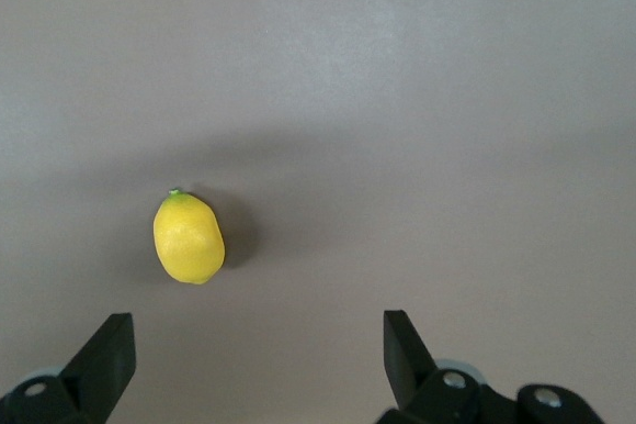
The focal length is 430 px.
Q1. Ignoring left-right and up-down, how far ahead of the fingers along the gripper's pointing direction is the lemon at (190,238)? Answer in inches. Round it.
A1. 9 inches

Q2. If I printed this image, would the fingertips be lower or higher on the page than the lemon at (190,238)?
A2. Lower

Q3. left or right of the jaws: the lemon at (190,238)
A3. Left

